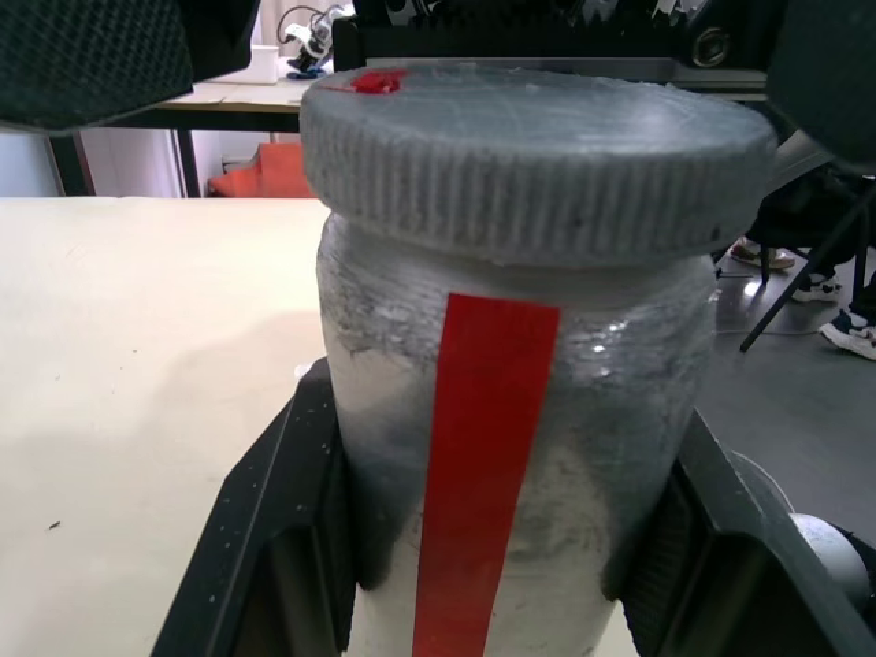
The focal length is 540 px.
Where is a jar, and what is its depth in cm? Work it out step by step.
Position in the image: (520, 452)
Opposite edges: (329, 361), (706, 361)
Apparent size = 706 − 329 = 377 px
Physical size ≈ 4.3 cm
Distance from the camera = focal length × physical size / apparent size = 540 × 4.3 / 377 = 6.2 cm
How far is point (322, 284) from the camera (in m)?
0.062
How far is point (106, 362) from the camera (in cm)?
32.0
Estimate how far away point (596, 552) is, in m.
0.064
